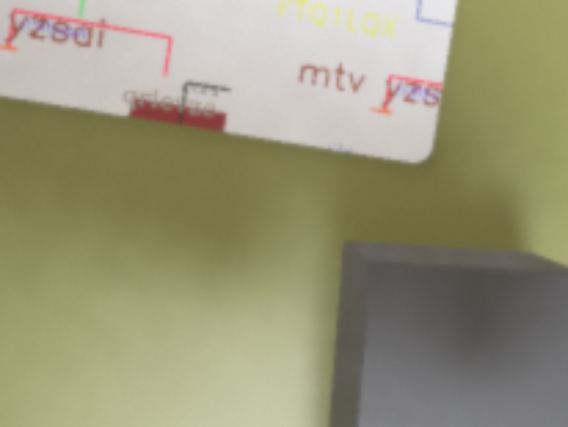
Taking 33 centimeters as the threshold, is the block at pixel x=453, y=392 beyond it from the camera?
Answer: no
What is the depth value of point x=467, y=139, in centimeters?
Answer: Estimated at 16.8 centimeters.
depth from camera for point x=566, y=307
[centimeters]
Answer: Close to 14.6 centimeters.
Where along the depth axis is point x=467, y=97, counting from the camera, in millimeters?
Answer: I'd say 168 millimeters.
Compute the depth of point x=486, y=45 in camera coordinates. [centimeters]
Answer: Approximately 16.7 centimeters.
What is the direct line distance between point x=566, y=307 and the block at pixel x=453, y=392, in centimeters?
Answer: I get 2.2 centimeters.
